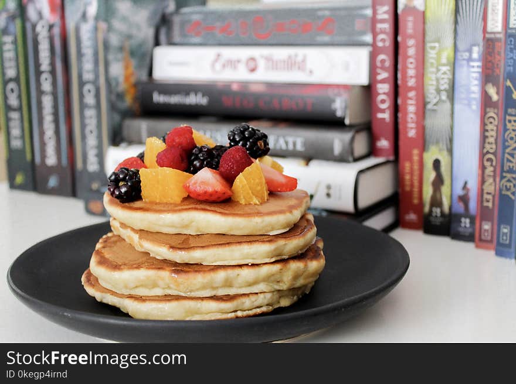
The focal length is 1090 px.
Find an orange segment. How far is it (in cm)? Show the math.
Location: (163, 185)
Edge pixels: (141, 183), (182, 186)
Span in the image = sqrt((182 - 141)^2 + (186 - 183)^2) = 41 px
Actual span: about 2.4 cm
Distance from the camera = focal length * actual span / span in the image = 1090 * 2.4 / 41 = 63.8 cm
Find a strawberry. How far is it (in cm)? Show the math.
Location: (208, 186)
Edge pixels: (184, 182), (230, 189)
Span in the image = sqrt((230 - 184)^2 + (189 - 182)^2) = 47 px
Actual span: about 2.6 cm
Distance from the camera = focal length * actual span / span in the image = 1090 * 2.6 / 47 = 60.3 cm
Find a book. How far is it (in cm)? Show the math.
Location: (275, 130)
Edge pixels: (122, 125), (370, 144)
Span in the image = sqrt((370 - 122)^2 + (144 - 125)^2) = 249 px
Actual span: about 18.9 cm
Distance from the camera = focal length * actual span / span in the image = 1090 * 18.9 / 249 = 82.7 cm
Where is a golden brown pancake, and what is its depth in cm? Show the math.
Location: (197, 277)
Edge pixels: (90, 268), (318, 275)
Span in the image = sqrt((318 - 90)^2 + (275 - 268)^2) = 228 px
Actual span: about 12.7 cm
Distance from the camera = focal length * actual span / span in the image = 1090 * 12.7 / 228 = 60.7 cm
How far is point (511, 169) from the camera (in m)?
0.748
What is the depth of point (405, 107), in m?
0.811
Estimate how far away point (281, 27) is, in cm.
86.0
